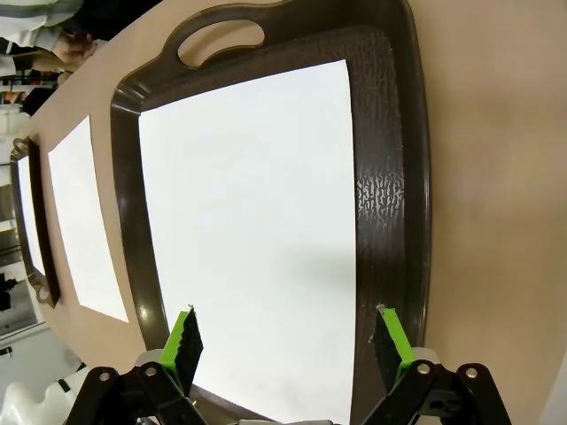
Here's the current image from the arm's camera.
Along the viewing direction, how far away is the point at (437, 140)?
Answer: 16.1 centimetres
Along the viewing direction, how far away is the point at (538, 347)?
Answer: 14.2 centimetres
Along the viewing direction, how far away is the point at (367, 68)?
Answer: 16.9 centimetres
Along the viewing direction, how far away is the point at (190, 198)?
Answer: 26.6 centimetres
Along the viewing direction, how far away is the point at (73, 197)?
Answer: 43.1 centimetres
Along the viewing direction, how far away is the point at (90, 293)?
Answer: 46.6 centimetres
